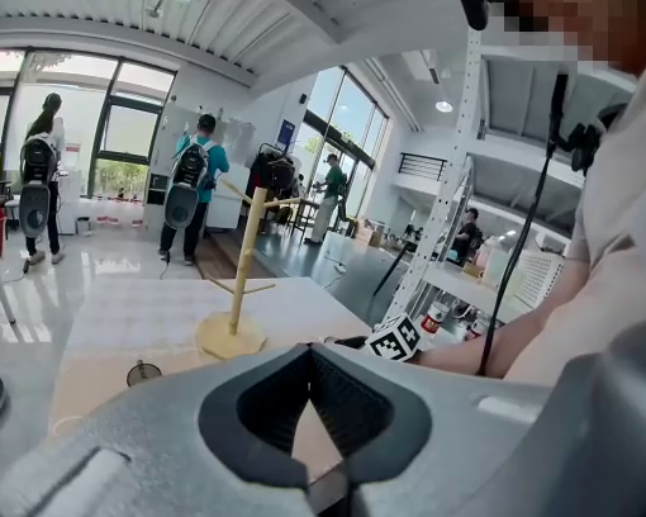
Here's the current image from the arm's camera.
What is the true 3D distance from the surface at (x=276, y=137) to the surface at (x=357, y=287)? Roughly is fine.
303 cm

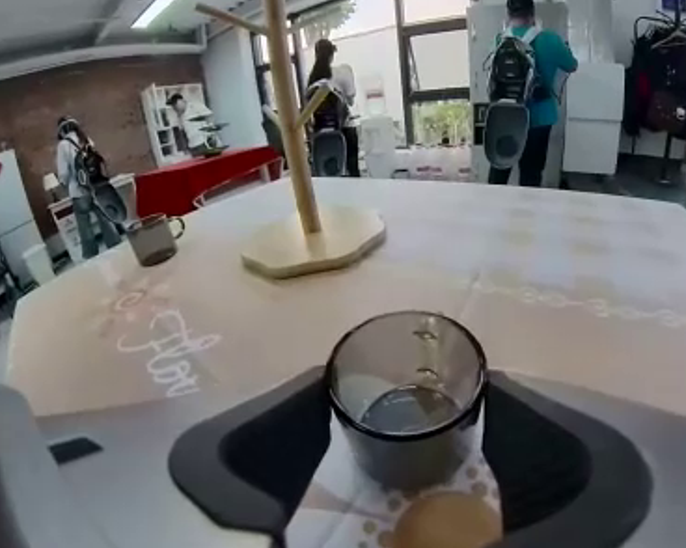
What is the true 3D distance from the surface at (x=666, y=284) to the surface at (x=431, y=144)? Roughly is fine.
363 cm

